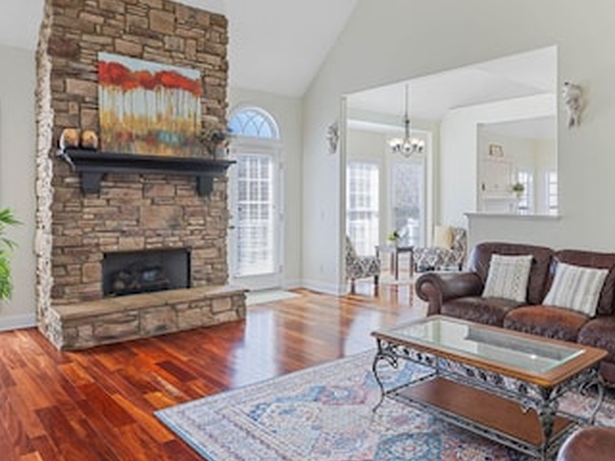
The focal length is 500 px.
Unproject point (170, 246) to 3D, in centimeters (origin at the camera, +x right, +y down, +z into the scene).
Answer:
(-139, 16, 571)

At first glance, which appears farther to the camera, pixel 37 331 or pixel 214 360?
pixel 37 331

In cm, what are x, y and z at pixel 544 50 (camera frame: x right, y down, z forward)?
(218, -165, 424)

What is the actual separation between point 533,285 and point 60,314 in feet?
13.1

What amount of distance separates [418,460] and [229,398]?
55.4 inches

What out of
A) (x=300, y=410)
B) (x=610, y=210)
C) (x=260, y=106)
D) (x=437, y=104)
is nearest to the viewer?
(x=300, y=410)

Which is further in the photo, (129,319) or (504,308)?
(129,319)

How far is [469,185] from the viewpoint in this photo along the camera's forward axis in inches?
346

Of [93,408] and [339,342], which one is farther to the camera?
[339,342]

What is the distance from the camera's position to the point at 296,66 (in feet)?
22.1

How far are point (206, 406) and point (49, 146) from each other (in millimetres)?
3109

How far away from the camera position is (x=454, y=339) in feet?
9.52

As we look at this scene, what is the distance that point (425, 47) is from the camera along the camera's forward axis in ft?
17.2

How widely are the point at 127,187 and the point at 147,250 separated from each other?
68cm

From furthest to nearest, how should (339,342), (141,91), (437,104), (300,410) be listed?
(437,104) > (141,91) > (339,342) > (300,410)

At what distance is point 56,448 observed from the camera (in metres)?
2.91

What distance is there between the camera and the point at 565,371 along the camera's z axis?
223 centimetres

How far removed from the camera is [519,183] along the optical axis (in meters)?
9.85

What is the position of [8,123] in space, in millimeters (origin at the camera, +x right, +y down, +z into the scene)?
(-2857, -1071, 5536)

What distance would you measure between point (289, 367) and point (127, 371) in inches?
46.9

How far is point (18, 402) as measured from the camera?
3.59m

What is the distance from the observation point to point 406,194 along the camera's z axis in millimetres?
9309

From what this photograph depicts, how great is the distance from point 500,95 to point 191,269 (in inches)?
220
